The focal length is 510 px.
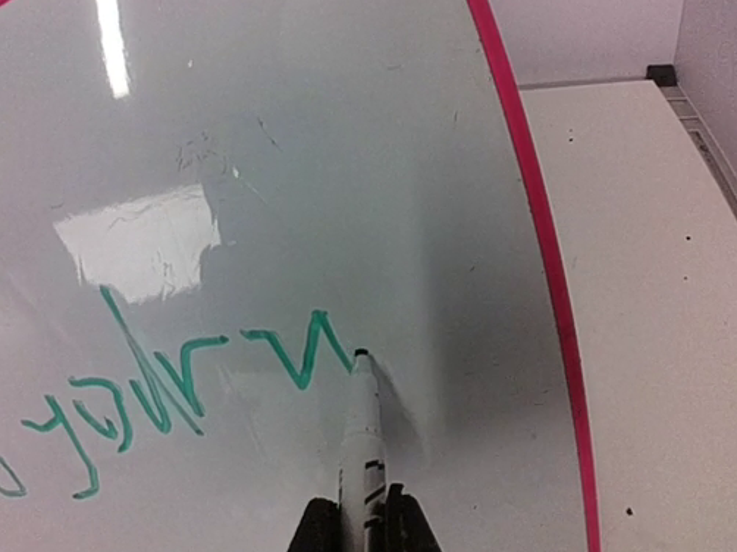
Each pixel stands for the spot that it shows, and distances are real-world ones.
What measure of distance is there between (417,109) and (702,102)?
401 mm

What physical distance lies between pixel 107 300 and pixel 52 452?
0.195 ft

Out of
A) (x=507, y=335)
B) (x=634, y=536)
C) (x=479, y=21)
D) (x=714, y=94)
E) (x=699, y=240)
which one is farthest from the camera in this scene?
(x=714, y=94)

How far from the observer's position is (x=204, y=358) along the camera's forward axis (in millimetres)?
130

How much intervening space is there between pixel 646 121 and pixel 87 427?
0.444 metres

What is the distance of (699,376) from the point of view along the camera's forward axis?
251 mm

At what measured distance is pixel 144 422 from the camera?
0.437 ft

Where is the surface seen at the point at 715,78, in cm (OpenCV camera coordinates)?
(29.9, -16.8, 34.3)

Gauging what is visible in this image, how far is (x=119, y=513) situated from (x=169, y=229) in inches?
3.85

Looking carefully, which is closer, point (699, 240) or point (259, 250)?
point (259, 250)

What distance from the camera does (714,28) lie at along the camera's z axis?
327 mm

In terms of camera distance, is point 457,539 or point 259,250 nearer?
point 259,250

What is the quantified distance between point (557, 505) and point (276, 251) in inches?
5.22

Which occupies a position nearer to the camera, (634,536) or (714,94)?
(634,536)

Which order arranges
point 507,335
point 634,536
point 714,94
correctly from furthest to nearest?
point 714,94 → point 634,536 → point 507,335

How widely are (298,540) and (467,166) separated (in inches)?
3.73

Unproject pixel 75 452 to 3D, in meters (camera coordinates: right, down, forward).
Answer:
(-0.091, 0.056, 0.133)

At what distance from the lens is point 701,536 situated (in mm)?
202

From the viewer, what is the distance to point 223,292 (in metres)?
0.126

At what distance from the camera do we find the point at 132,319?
125mm

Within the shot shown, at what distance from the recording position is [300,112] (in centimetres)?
11.7

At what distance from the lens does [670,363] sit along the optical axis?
0.261 metres

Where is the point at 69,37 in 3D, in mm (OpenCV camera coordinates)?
(-76, -60, 103)
